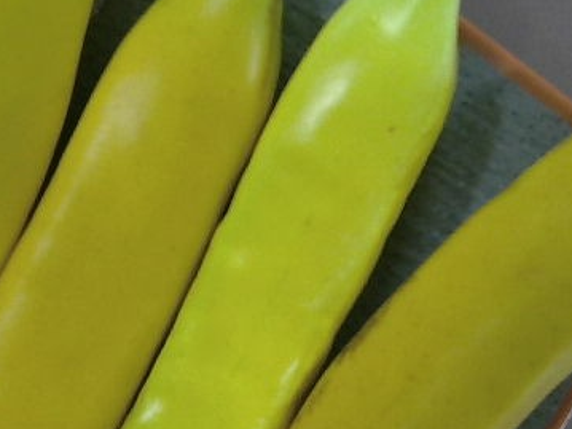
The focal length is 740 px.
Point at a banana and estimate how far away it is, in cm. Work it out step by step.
Location: (561, 257)
Edge pixels: (403, 286), (542, 398)
Apparent size = sqrt((542 - 403)^2 + (398 - 286)^2) = 179 px
True size: about 3.5 cm
Depth = focal length * true size / apparent size = 740 * 3.5 / 179 = 14.5 cm
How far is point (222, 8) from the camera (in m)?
0.146
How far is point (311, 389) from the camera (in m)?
0.161
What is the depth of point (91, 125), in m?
0.146
